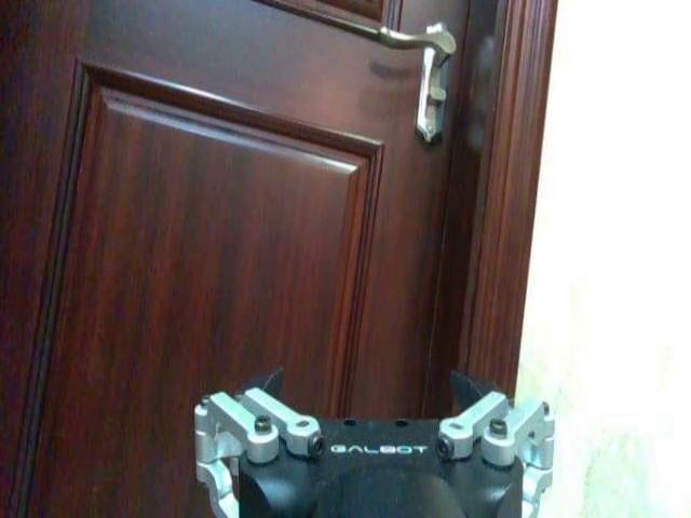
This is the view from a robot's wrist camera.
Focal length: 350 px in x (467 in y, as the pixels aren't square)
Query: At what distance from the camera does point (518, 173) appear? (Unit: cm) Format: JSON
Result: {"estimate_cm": 46.1}
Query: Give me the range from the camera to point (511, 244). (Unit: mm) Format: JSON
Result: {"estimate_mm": 458}
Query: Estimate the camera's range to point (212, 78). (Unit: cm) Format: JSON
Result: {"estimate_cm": 50.6}
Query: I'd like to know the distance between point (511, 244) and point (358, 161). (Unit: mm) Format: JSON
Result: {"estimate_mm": 237}
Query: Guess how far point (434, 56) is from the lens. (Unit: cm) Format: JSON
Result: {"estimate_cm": 54.2}
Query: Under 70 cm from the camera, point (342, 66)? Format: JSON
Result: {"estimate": true}
